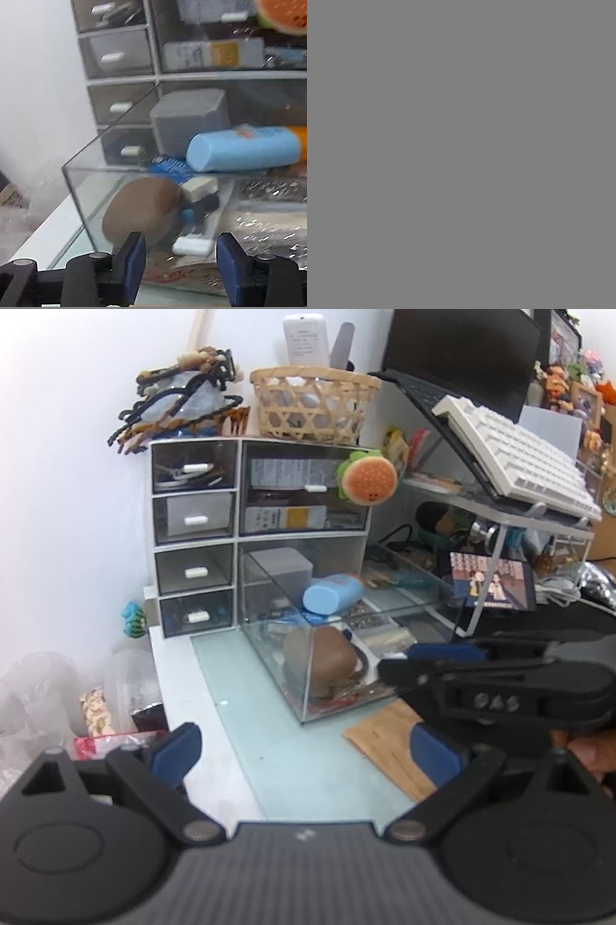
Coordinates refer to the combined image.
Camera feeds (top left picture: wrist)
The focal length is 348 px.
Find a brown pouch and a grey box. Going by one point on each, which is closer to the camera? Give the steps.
Brown pouch: pixel (141, 207), depth ≈ 19.7 cm
Grey box: pixel (191, 120), depth ≈ 25.5 cm
Depths: 19.7 < 25.5
Answer: brown pouch
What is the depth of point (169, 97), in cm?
28.6
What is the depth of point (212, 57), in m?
0.275
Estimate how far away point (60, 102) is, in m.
0.544
